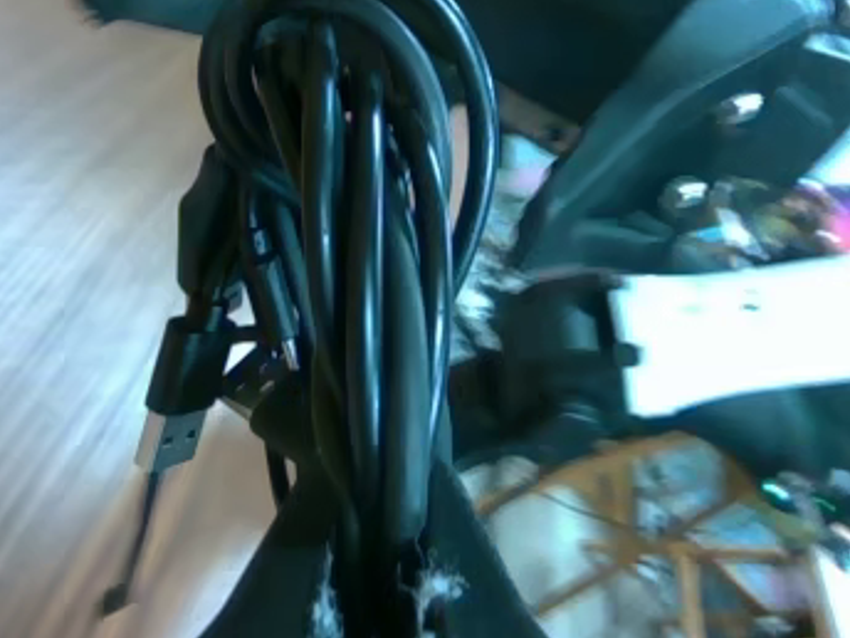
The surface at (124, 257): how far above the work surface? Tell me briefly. The surface at (124, 257) is 0 millimeters above the work surface.
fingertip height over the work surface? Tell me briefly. To bring its tips level with the work surface, the hand must descend 238 millimeters.
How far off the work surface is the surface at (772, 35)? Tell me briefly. Measured up from the work surface, the surface at (772, 35) is at 297 millimeters.
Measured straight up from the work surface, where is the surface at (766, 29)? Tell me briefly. The surface at (766, 29) is 296 millimeters above the work surface.
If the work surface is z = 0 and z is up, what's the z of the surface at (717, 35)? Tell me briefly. Measured up from the work surface, the surface at (717, 35) is at 289 millimeters.
